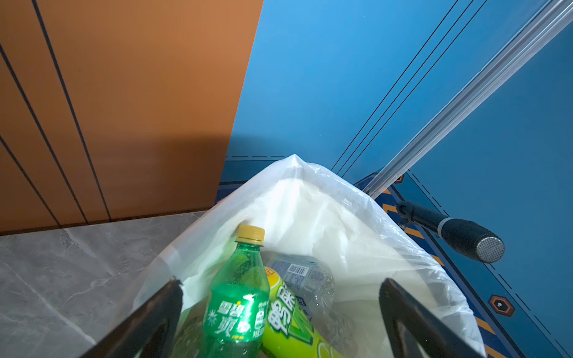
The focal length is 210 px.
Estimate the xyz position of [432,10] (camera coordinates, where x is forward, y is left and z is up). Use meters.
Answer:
(0.336, -0.238, 0.257)

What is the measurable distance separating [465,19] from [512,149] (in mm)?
324

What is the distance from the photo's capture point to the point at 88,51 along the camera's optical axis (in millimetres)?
211

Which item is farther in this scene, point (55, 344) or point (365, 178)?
point (365, 178)

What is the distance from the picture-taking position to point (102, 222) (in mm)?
405

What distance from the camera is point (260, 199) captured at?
8.69 inches

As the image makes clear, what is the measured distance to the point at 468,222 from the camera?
294 millimetres

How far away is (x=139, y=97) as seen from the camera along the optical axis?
0.862 feet

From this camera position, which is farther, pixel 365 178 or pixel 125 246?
pixel 365 178

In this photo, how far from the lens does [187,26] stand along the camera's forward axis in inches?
8.95

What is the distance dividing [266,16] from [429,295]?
35.4 cm

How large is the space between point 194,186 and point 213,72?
0.229 meters

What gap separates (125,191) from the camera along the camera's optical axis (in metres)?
0.369

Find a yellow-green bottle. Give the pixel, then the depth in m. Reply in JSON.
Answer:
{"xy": [291, 325], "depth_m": 0.188}

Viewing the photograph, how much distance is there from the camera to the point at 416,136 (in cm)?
63.6

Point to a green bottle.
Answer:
[237, 311]

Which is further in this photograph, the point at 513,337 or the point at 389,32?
the point at 513,337

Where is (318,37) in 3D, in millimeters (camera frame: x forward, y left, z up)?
(297, -46, 193)

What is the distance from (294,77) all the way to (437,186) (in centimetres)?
56.8
